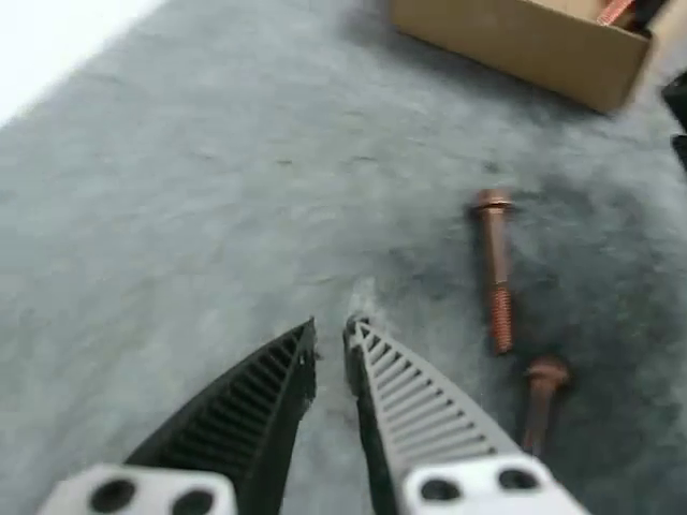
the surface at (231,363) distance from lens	9 in
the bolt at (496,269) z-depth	8 in
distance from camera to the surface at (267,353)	5 in
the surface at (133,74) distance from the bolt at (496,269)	11 in
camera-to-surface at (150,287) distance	11 in
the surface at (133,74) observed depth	14 in
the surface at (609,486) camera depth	7 in
